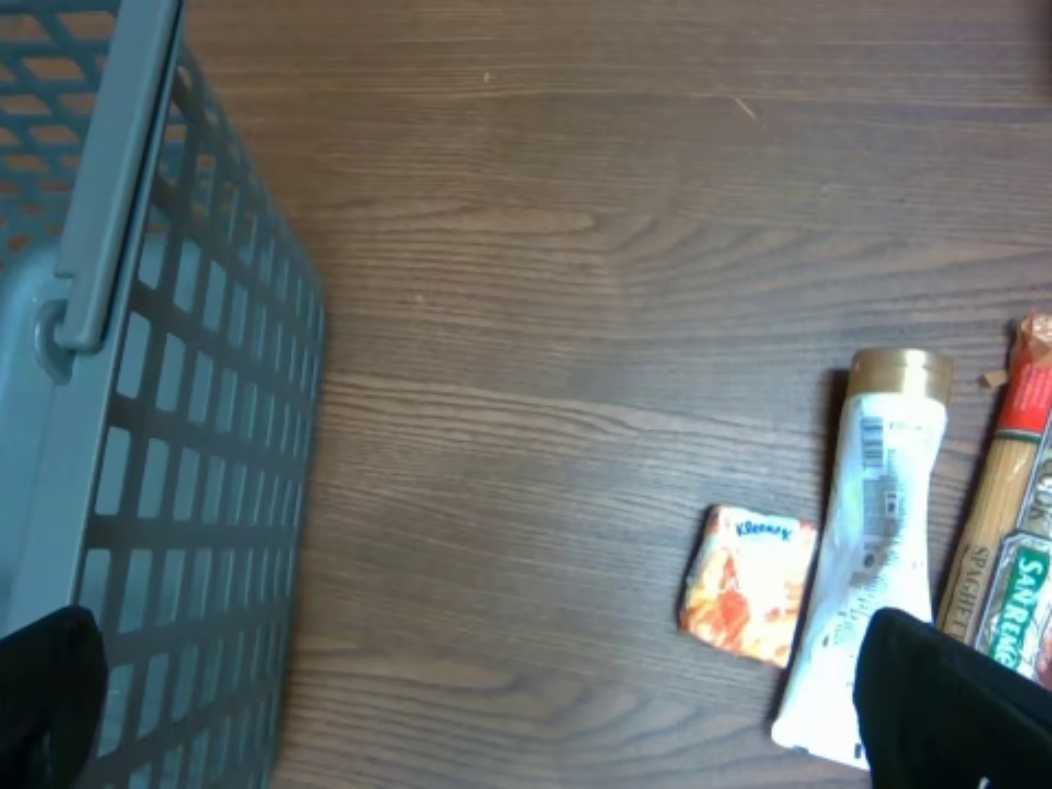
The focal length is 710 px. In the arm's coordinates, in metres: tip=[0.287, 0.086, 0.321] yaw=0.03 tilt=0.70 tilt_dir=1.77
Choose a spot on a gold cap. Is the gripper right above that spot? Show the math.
Gold cap: at (908, 371)
Going straight down, the gripper lands at: (544, 588)
Error right in the picture ≈ 0.188 m
Error up in the picture ≈ 0.111 m
Picture right, in the arm's axes = (cos(yaw), sin(yaw)) = (cos(0.03), sin(0.03)) = (1.000, 0.030)
Picture up, in the arm's axes = (-sin(yaw), cos(yaw)) = (-0.030, 1.000)
Move = error right · picture right + error up · picture up = 0.188 · (1.000, 0.030) + 0.111 · (-0.030, 1.000) = (0.185, 0.117) m
Goal = tip + move = (0.287, 0.086) + (0.185, 0.117) = (0.472, 0.203) m
Length of the move = √(0.185² + 0.117²) = 0.219 m
Lined up (within 0.02 m)? 0.219 ≥ 0.02, so no
